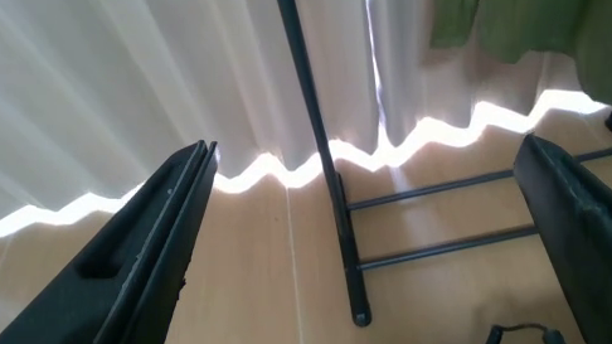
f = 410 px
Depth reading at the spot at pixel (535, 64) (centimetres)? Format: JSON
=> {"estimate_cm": 94.8}
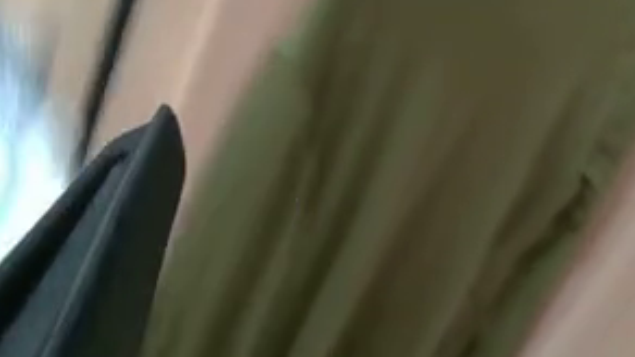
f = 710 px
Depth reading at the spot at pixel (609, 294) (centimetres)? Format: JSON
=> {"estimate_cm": 74.1}
